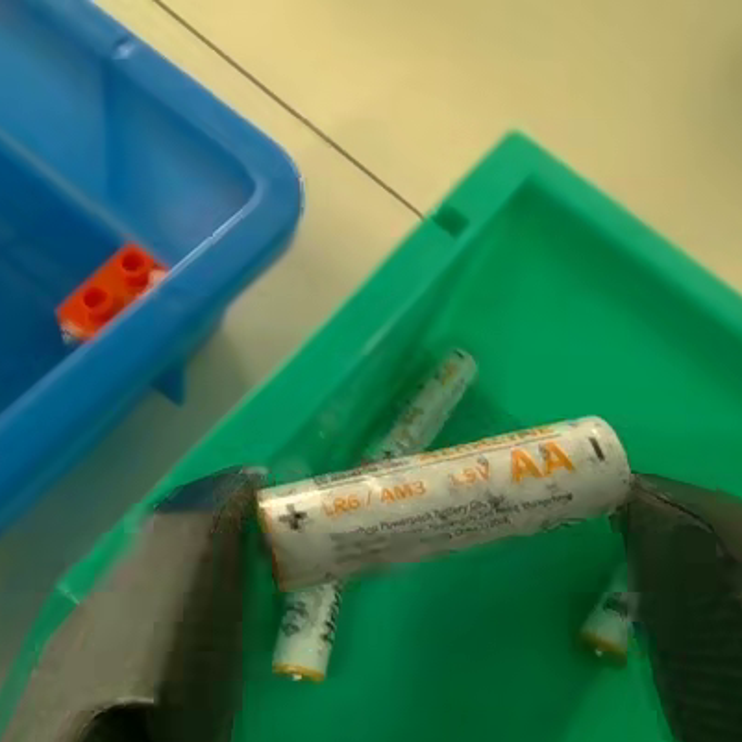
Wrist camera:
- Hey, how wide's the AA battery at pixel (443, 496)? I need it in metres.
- 0.013 metres
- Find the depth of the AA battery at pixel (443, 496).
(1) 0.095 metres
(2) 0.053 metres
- 1
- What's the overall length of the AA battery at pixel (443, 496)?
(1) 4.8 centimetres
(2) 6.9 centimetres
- 1
